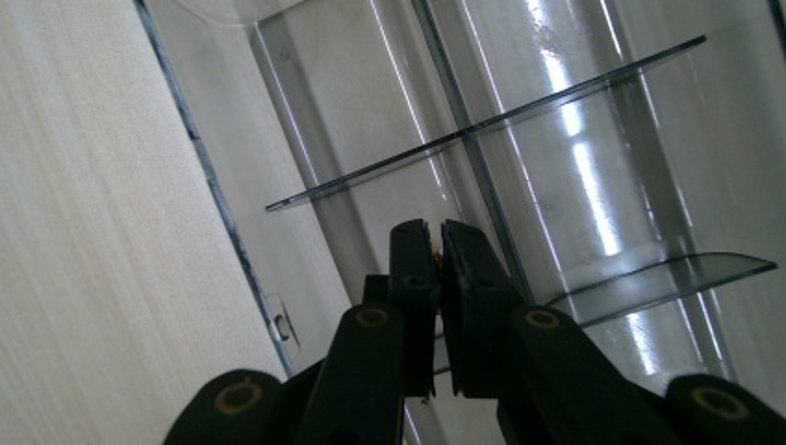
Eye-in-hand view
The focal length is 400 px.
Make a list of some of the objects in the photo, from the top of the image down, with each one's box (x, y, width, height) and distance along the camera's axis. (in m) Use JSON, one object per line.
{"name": "light wooden panel", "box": [0, 0, 282, 443], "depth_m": 0.148}
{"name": "glass display cabinet", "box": [139, 0, 647, 443], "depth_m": 0.125}
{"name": "clear glass shelf", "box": [547, 252, 230, 74], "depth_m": 0.127}

